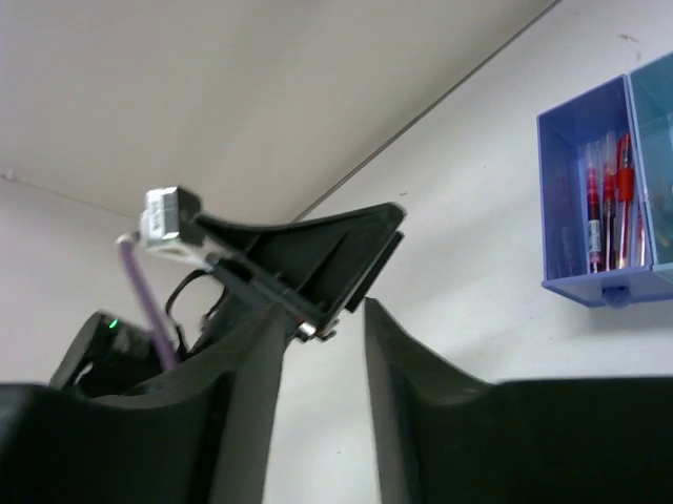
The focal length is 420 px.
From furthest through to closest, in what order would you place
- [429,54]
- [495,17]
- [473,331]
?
[429,54] → [495,17] → [473,331]

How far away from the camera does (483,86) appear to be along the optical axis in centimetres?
56.0

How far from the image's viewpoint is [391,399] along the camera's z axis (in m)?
0.080

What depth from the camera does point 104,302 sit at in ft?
2.782

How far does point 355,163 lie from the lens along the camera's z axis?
2.573 ft

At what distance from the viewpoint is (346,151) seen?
2.497 feet

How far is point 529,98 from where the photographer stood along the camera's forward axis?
488 mm

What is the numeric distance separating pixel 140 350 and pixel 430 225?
41.0 cm

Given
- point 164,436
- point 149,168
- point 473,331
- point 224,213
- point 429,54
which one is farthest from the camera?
point 224,213

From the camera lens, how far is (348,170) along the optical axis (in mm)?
807

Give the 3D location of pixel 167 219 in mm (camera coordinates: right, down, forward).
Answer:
(-115, -24, 279)

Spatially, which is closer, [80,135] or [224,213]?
[80,135]

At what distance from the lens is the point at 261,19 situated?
54.8cm

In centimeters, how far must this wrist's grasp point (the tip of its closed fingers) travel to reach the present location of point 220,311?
14.7

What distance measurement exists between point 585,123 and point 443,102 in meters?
0.280

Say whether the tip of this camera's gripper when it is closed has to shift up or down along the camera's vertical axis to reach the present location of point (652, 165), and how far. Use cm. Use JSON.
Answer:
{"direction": "up", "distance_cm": 8.5}

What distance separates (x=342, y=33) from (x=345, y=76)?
0.069 m

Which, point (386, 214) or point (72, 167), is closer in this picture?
point (386, 214)

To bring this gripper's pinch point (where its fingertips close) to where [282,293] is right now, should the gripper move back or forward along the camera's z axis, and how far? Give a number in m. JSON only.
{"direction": "forward", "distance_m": 0.085}

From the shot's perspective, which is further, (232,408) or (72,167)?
(72,167)

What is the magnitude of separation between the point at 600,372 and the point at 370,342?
30.5 cm

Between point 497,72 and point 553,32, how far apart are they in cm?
7.7

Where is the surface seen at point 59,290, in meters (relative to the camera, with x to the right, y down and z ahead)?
(-0.549, 0.070, 0.810)

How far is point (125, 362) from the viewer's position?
9.34 inches

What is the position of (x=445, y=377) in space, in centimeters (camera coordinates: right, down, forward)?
(2.0, 2.3, 7.9)

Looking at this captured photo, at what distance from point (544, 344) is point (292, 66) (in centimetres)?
49.8

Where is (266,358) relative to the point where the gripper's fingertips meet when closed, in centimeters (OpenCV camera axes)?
(-1.5, 1.0, -3.3)
